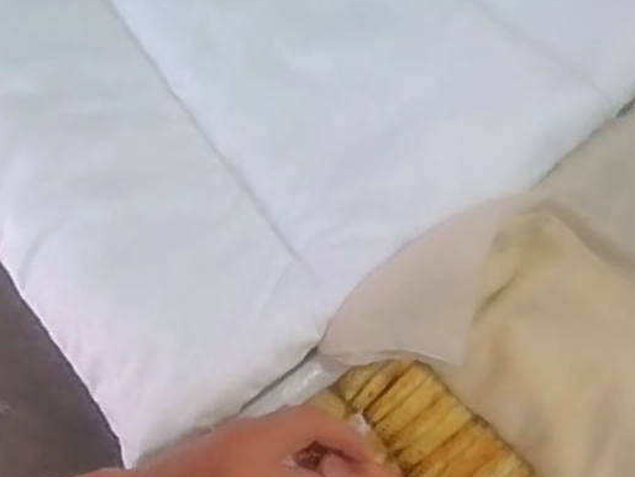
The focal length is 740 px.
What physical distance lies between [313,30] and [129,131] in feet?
0.62

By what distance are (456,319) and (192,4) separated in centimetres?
38.5

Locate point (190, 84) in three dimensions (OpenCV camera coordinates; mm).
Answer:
(-119, -143, 677)

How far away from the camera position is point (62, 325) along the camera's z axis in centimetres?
60.8

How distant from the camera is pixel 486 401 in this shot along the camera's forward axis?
0.61 meters

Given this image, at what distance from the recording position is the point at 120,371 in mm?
587

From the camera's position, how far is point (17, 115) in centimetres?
64.6

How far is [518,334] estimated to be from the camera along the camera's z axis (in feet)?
1.97

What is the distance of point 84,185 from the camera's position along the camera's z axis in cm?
62.4

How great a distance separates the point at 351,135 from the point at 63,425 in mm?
1146

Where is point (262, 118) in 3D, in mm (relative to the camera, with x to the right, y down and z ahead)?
(-51, -110, 663)

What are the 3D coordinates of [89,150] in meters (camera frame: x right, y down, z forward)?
(-0.202, -0.078, 0.639)

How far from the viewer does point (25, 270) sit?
24.56 inches

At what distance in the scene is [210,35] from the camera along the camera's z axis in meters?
0.68

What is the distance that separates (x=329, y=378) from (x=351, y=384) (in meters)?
0.03

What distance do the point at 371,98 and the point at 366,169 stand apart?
0.219ft

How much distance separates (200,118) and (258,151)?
0.07 metres

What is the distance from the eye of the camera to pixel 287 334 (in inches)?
22.55
